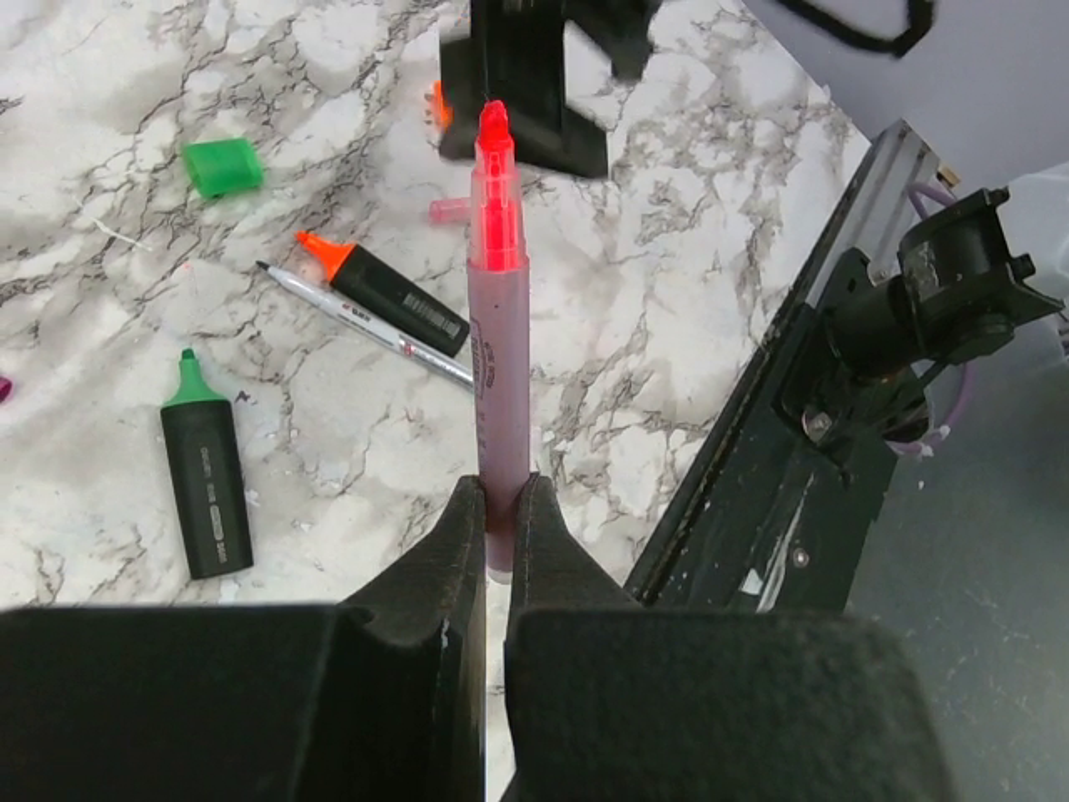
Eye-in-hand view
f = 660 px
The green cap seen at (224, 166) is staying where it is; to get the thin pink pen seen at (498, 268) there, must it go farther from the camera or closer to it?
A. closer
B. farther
B
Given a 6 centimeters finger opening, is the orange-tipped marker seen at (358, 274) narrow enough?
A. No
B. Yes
B
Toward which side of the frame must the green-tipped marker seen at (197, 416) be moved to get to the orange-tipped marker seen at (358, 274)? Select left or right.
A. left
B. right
B
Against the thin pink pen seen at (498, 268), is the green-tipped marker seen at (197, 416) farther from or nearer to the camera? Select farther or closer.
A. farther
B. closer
A
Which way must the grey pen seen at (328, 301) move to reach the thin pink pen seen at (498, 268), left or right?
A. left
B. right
B
